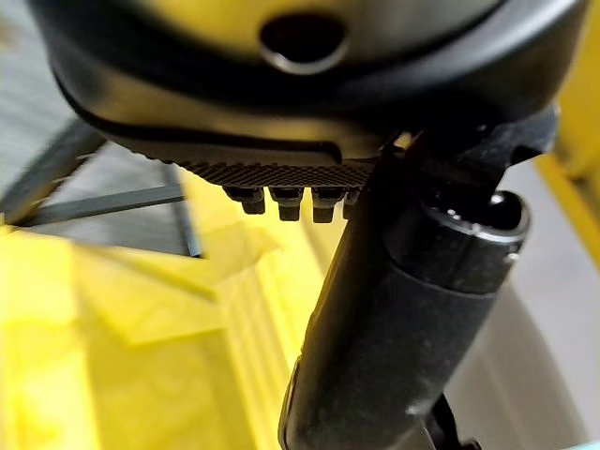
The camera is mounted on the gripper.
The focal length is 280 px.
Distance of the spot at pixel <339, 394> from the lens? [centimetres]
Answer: 7.2
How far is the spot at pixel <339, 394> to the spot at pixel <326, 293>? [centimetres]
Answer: 2.5
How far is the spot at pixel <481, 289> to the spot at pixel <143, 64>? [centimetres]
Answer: 7.1
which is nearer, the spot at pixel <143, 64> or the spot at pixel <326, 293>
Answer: spot at pixel <143, 64>
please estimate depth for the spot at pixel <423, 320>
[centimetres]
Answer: 6.1
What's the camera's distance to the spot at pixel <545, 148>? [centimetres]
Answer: 5.6
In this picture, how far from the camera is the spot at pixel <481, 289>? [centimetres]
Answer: 5.8
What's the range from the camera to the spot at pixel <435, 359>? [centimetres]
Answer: 6.4
